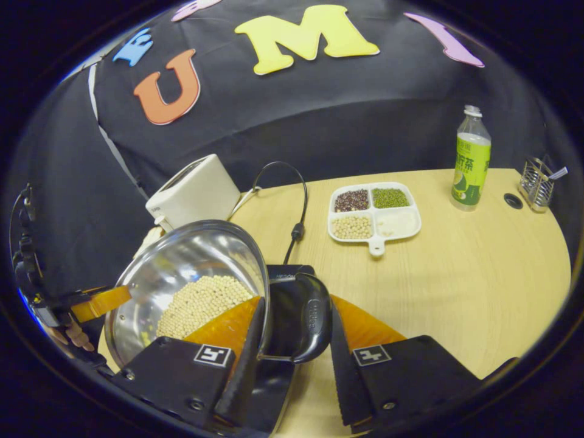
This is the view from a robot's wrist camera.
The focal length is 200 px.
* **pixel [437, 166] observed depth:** 0.467 metres
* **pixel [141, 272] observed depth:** 0.218 metres
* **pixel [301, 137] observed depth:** 0.515 metres
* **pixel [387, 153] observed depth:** 0.493 metres
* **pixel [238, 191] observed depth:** 0.532 metres
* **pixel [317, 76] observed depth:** 0.382 metres
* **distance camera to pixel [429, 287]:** 0.193 metres
